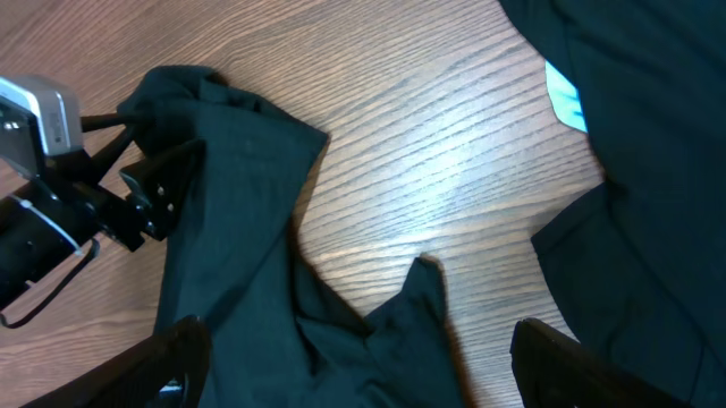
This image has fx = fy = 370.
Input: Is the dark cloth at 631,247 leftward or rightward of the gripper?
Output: right
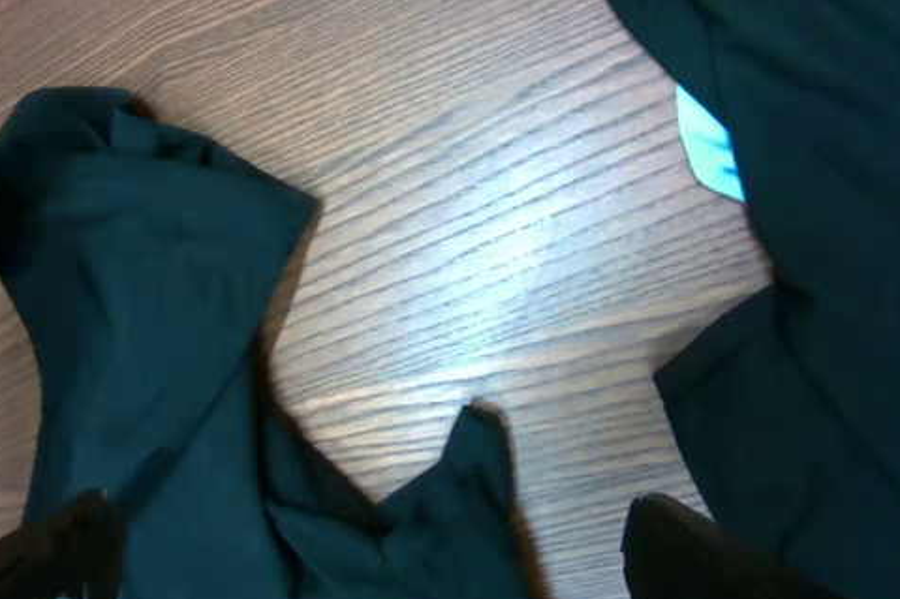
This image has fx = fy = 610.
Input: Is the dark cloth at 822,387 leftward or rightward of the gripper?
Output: right
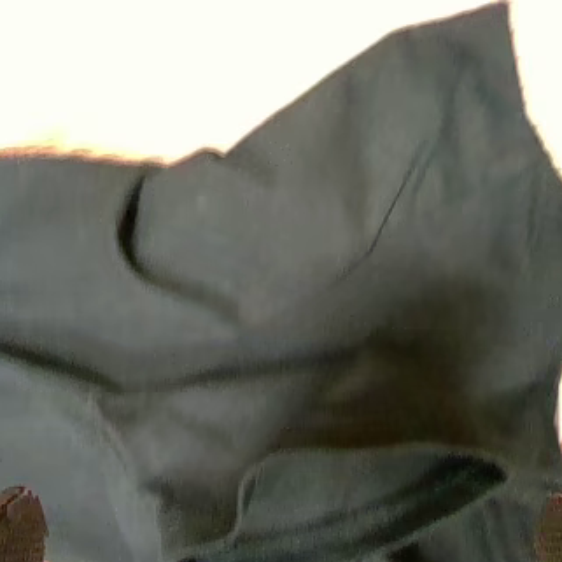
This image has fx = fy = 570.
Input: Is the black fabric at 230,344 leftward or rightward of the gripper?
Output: left
